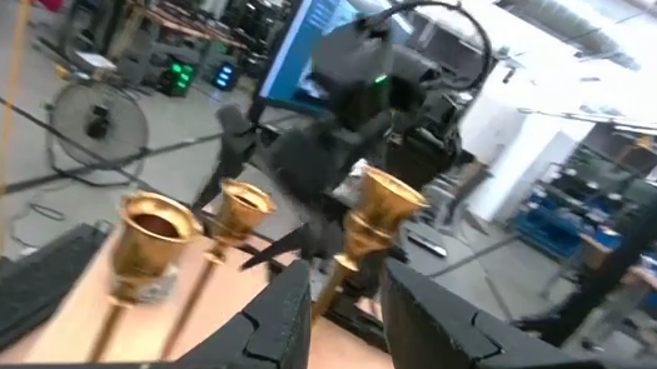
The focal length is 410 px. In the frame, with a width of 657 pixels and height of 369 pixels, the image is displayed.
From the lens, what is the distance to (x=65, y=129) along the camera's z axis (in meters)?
2.267

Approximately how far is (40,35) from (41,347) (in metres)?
4.907

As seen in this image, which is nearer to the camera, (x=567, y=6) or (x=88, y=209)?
(x=88, y=209)

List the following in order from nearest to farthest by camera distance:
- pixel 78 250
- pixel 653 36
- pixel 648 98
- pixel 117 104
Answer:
pixel 78 250 < pixel 117 104 < pixel 653 36 < pixel 648 98

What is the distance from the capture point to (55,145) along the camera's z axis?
248.2cm

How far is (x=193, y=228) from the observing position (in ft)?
0.521

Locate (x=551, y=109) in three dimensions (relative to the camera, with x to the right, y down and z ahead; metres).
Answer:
(2.773, -0.934, 5.253)

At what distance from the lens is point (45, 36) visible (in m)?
4.000

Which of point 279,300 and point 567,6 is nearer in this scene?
point 279,300

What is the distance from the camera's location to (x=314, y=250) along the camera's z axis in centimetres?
37.6

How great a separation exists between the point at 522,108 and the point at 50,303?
5.728 metres

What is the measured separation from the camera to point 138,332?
1.118 ft

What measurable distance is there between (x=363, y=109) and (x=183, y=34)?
16.337 feet

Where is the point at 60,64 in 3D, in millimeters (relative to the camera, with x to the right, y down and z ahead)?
(-2573, -1156, 3766)

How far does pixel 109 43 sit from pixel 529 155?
5.086m

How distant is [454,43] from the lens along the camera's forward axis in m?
4.976

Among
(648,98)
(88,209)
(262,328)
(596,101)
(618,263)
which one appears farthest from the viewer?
(596,101)

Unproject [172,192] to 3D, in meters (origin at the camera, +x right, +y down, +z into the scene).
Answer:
(-1.070, 0.051, 2.709)

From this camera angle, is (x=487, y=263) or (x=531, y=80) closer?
(x=487, y=263)

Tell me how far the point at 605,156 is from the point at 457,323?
618.1 centimetres

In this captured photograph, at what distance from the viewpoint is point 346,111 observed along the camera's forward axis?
362 millimetres

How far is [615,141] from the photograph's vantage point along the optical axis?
5.171 m

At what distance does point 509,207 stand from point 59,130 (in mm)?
5191
